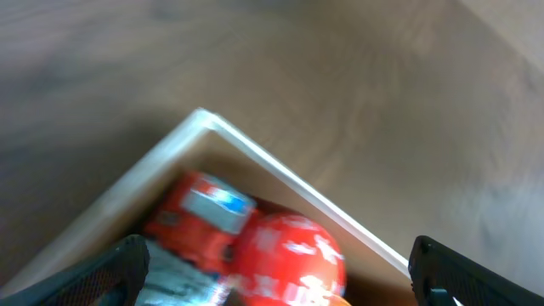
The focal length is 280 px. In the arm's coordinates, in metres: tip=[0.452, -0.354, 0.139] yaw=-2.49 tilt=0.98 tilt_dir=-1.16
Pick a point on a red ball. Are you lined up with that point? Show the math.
Red ball: at (290, 270)
Where the gripper would land, going straight down: (230, 268)
Gap right in the picture ≈ 0.029 m
Gap up in the picture ≈ -0.002 m
Picture right, in the arm's axes = (cos(yaw), sin(yaw)) = (cos(-2.49), sin(-2.49)) = (-0.795, -0.606)
Picture up, in the arm's axes = (-sin(yaw), cos(yaw)) = (0.606, -0.795)
Move = gap right · picture right + gap up · picture up = 0.029 · (-0.795, -0.606) + (-0.002) · (0.606, -0.795) = (-0.024, -0.016) m
Target = tip + move = (0.452, -0.354) + (-0.024, -0.016) = (0.428, -0.370) m
Length of the move = √((-0.024)² + (-0.016)²) = 0.029 m
Lined up (within 0.02 m)? 0.029 ≥ 0.02, so no
